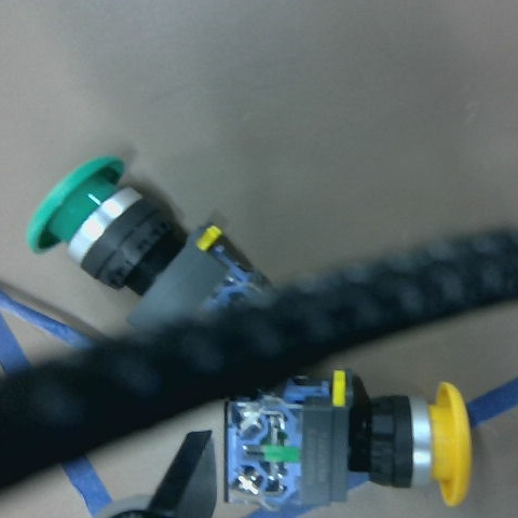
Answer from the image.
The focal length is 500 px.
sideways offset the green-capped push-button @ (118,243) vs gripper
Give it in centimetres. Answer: Left: 7.5 centimetres.
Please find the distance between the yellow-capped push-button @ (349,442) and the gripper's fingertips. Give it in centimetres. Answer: About 0.6 centimetres.
